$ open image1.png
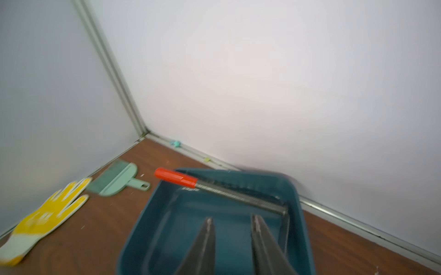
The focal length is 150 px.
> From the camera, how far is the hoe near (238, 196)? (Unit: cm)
That's 38.5cm.
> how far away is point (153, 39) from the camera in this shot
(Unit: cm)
Approximately 40.9cm.
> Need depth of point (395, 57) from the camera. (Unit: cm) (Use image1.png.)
It's 20.0cm away.
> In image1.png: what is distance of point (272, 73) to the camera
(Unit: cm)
Its depth is about 29.4cm.
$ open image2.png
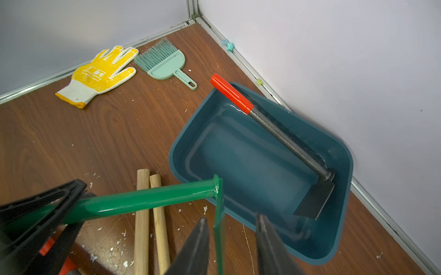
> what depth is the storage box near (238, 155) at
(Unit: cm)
The depth is 38.9cm.
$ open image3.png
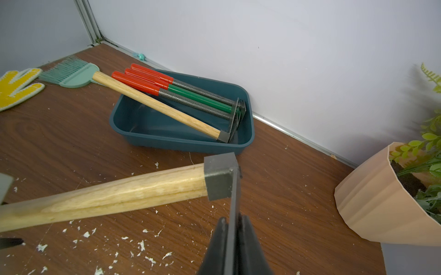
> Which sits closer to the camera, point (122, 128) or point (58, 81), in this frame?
It looks like point (122, 128) is nearer.
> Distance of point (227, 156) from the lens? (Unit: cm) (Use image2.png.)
Depth: 38.6cm.
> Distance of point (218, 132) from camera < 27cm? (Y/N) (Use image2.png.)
N
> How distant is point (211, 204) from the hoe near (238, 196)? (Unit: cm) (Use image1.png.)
About 9.3cm.
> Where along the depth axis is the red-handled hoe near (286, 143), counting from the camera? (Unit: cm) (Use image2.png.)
It's 35.7cm away.
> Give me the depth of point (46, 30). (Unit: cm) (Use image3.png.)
Looks like 50.2cm.
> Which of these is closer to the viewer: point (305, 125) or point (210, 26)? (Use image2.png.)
Closer: point (305, 125)
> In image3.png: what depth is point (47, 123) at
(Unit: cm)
Point (47, 123) sits about 41.1cm away.
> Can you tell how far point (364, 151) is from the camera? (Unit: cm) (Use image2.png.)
Point (364, 151) sits about 33.8cm away.
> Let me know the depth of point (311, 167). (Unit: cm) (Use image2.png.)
It's 35.8cm away.
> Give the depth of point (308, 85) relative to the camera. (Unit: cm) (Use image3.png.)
Depth: 44.6cm.
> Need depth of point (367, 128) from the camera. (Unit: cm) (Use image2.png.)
It's about 30.8cm away.
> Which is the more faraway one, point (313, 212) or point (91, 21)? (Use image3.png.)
Point (91, 21) is deeper.
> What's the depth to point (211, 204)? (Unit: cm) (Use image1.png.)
That's 42.7cm.
